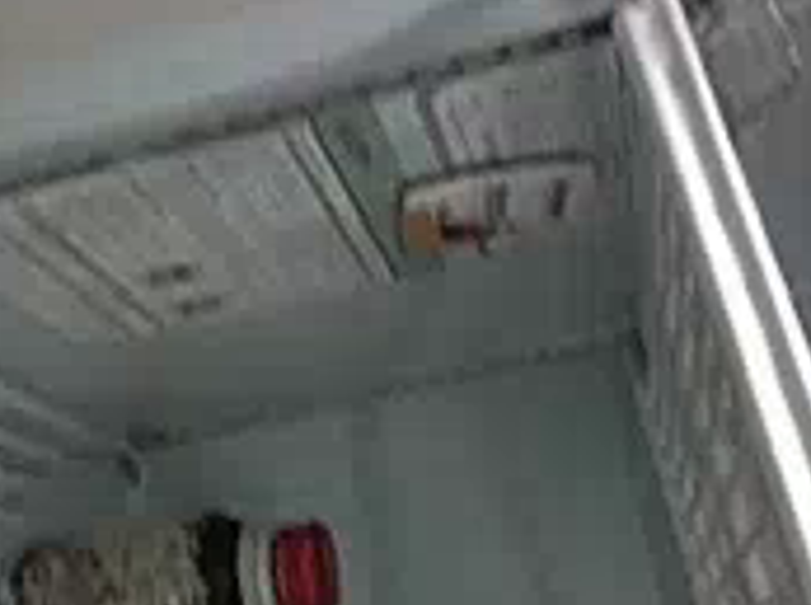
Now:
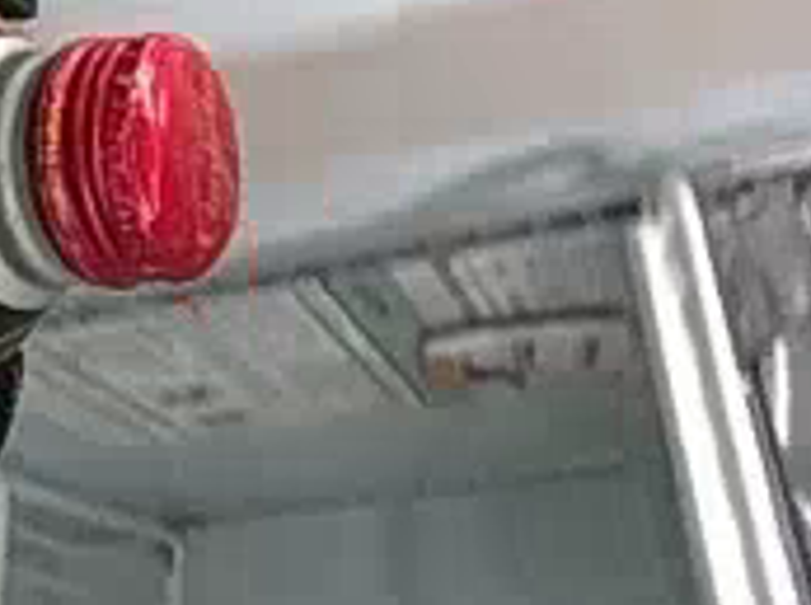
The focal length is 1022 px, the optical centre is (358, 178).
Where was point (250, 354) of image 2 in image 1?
[236, 218]
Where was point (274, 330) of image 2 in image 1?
[262, 186]
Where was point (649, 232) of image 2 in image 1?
[630, 15]
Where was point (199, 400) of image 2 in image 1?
[179, 281]
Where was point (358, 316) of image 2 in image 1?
[341, 166]
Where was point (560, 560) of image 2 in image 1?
[521, 447]
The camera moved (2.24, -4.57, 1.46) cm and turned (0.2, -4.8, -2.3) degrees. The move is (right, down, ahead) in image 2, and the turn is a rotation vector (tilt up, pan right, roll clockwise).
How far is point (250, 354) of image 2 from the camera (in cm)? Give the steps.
Match in image 1: (236, 218)
Lens distortion: small
Without the rotation = (236, 218) rotated by (-0.2, 4.8, 2.3) degrees = (321, 218)
Parallax in y = 218 - 354 = -136 px
Pixels from centre = 218 - 178 = 40 px
Depth = (focal length · move down - pixels from centre · move ahead) / parallax = (1022 · (-4.57) - 40 · 1.46) / (-136) = (-4670.54 - 58.4) / (-136) = -4728.94 / (-136) = 34.8 cm
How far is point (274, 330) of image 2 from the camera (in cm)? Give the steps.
Match in image 1: (262, 186)
Lens distortion: small
Without the rotation = (262, 186) rotated by (-0.2, 4.8, 2.3) degrees = (348, 187)
Parallax in y = 187 - 330 = -143 px
Pixels from centre = 187 - 178 = 9 px
Depth = (focal length · move down - pixels from centre · move ahead) / parallax = (1022 · (-4.57) - 9 · 1.46) / (-143) = (-4670.54 - 13.14) / (-143) = -4683.68 / (-143) = 32.8 cm
